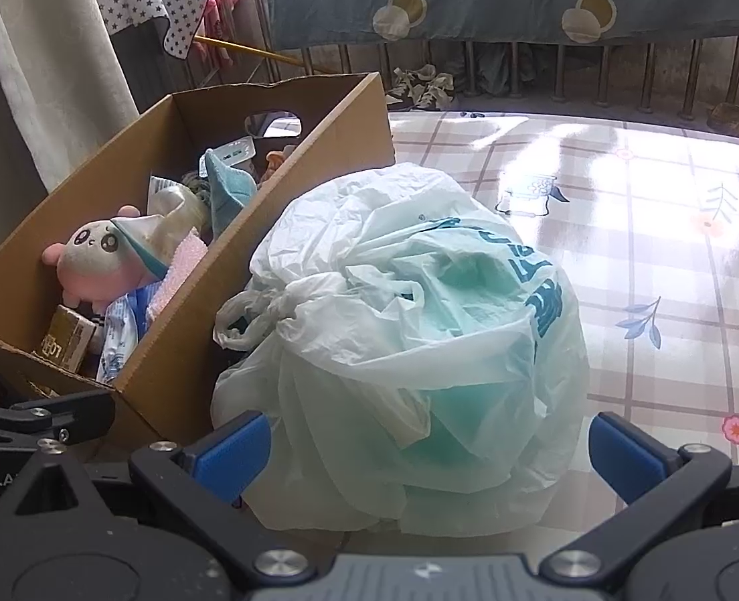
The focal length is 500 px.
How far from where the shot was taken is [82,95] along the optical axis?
76.5 cm

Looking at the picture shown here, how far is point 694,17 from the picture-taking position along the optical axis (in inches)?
41.11

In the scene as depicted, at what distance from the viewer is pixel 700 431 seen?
25.5 cm

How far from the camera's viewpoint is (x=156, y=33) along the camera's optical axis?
3.414 ft

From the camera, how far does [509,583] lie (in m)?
0.052

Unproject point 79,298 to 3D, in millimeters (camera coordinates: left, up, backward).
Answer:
(278, 2, -421)

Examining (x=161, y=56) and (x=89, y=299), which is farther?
(x=161, y=56)

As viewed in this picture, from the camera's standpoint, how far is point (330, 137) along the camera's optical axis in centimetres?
39.5

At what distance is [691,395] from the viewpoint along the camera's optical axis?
27.6cm

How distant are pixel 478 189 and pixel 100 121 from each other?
754 millimetres

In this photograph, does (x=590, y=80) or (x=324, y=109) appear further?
(x=590, y=80)

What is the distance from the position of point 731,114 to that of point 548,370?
136.1cm

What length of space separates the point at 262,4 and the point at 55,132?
1118 mm

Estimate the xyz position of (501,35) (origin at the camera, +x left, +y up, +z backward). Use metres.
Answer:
(-0.382, 0.809, -1.337)

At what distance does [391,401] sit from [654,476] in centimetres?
11.6

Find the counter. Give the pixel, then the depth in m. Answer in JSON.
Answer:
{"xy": [722, 293], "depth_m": 0.325}

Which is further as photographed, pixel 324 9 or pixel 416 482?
pixel 324 9

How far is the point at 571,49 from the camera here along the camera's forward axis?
4.370 ft
